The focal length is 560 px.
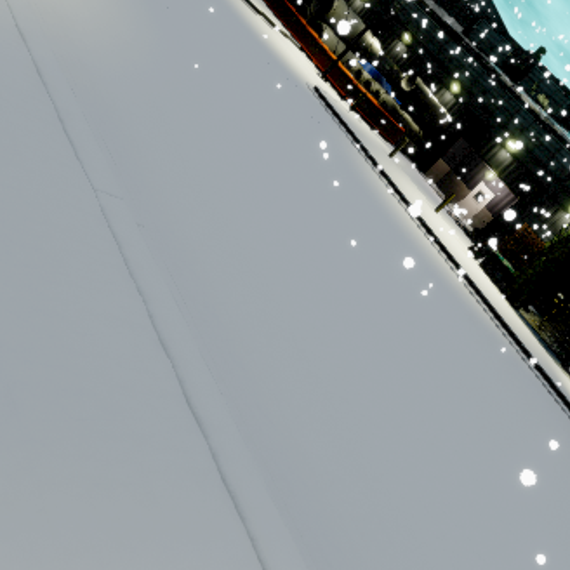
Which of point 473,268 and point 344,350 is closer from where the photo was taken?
point 344,350

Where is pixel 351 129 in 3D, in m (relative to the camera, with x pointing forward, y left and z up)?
(23.49, -2.95, 6.51)

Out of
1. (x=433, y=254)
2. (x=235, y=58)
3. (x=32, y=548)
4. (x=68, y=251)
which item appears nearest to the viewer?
(x=32, y=548)

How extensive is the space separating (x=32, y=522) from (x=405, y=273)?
455 inches

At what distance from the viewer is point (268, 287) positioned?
7.32 metres

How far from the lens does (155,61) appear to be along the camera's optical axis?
10.9 meters

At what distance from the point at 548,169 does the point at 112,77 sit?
1154 inches

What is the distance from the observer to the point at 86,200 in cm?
527

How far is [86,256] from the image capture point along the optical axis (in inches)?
184

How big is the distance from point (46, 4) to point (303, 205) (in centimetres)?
509

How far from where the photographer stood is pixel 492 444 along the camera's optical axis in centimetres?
918

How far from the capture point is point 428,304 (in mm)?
12930

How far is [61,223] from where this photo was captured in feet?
15.6

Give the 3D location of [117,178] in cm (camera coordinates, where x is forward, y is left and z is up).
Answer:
(641, 175, 114)

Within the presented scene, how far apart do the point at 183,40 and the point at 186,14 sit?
309 centimetres

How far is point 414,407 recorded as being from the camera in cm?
788

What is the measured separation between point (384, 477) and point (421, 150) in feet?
112

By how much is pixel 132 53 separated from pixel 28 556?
926 centimetres

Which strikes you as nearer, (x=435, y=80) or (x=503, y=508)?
(x=503, y=508)

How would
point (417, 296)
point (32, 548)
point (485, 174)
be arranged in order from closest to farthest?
1. point (32, 548)
2. point (417, 296)
3. point (485, 174)

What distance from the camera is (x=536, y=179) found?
31739 mm

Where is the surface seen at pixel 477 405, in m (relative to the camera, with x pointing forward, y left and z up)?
(10.09, -3.69, -2.31)

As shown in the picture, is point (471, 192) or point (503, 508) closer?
point (503, 508)
